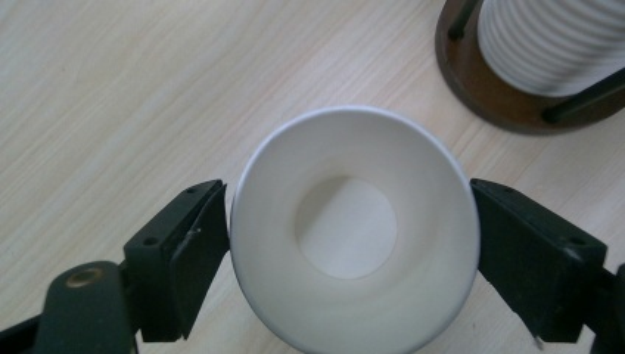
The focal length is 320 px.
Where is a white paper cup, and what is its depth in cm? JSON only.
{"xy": [345, 260], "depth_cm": 14.7}
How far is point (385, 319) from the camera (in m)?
0.089
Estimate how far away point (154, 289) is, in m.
0.063
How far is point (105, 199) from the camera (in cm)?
17.7
